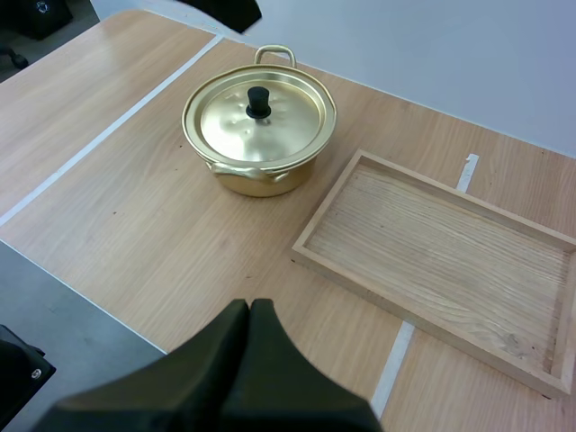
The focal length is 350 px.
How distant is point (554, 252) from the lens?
0.36m

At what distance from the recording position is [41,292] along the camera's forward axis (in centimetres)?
112.9

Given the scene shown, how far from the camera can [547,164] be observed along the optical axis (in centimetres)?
44.0

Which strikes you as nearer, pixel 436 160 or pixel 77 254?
pixel 77 254

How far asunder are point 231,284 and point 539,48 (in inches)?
16.45

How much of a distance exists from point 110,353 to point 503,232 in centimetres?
106.5

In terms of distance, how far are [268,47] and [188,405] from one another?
0.44 m

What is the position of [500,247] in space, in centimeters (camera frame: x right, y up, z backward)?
(22.3, -2.9, -36.7)

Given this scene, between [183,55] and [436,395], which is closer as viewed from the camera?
[436,395]

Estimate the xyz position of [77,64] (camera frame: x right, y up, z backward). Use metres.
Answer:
(-0.341, 0.249, -0.554)

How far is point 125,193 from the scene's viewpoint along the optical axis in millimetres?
417

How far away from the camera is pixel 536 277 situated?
348mm

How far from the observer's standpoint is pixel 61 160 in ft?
1.46

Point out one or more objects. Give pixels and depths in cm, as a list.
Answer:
- wooden tray (432, 244): 36.9 cm

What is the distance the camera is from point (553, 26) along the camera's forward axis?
1.170ft

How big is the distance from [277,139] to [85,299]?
0.25 metres

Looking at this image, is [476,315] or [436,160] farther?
[436,160]

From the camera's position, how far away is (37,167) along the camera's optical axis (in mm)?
438
